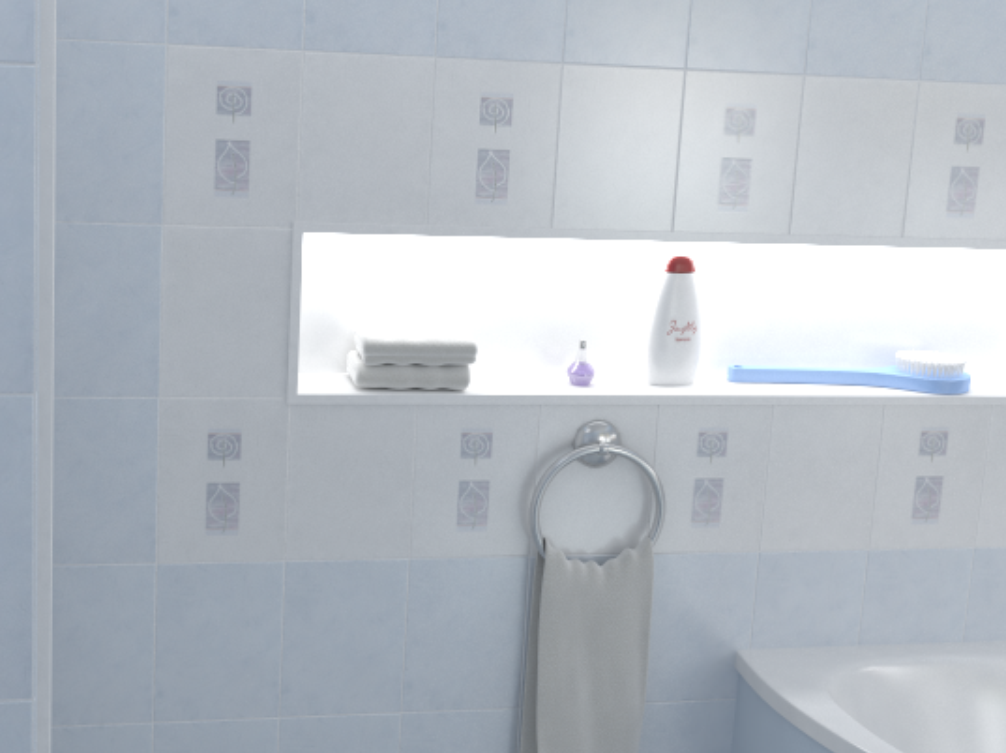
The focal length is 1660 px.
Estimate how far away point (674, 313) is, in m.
3.464
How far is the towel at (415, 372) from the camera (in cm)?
337.4
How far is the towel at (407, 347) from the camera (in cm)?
336.8
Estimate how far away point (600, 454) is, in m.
3.370
